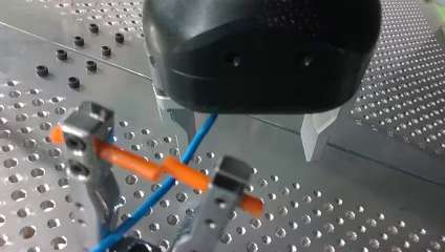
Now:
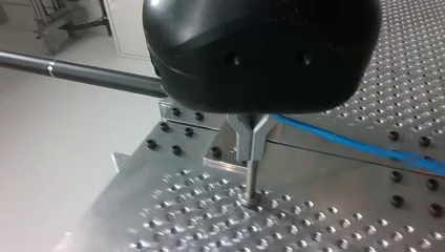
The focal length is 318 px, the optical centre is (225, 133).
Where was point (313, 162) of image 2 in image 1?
out of view
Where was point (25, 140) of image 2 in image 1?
out of view
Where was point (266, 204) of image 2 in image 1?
out of view
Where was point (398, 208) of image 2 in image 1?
[39, 76]
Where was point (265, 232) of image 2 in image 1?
out of view
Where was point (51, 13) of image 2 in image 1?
out of view
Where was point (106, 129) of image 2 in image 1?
out of view
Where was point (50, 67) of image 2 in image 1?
out of view
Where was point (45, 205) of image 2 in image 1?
out of view
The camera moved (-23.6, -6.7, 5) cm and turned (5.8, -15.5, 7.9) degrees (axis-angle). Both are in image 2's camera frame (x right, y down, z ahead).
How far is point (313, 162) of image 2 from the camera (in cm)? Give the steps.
In image 1: out of view, so can't triangulate
Depth: about 31.8 cm
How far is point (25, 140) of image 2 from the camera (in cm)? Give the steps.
In image 1: out of view, so can't triangulate
Depth: about 140.1 cm
